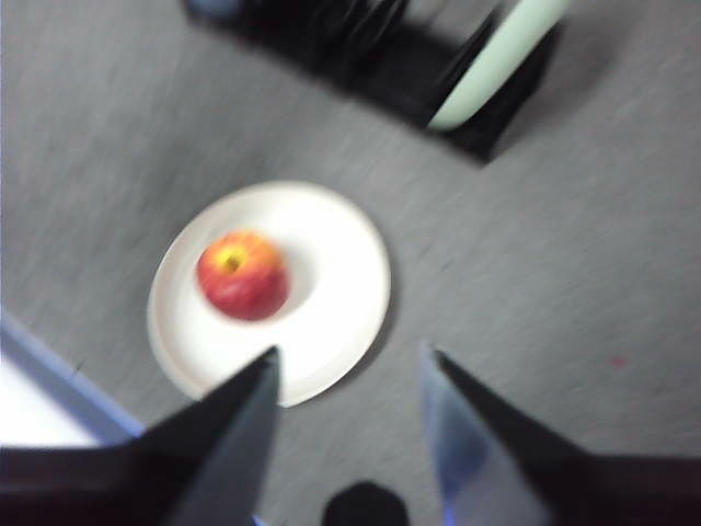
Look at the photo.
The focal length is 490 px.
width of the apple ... 7.5 cm
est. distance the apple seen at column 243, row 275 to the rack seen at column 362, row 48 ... 28.1 cm
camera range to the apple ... 37.9 cm
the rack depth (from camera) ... 51.1 cm
